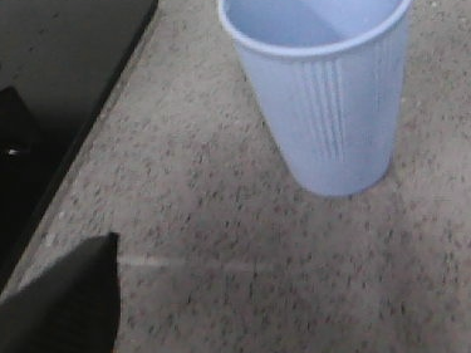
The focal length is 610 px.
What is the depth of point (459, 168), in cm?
31.3
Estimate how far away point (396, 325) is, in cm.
25.9
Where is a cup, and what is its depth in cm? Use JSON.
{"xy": [313, 11], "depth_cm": 29.8}
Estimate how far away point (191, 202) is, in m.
0.32
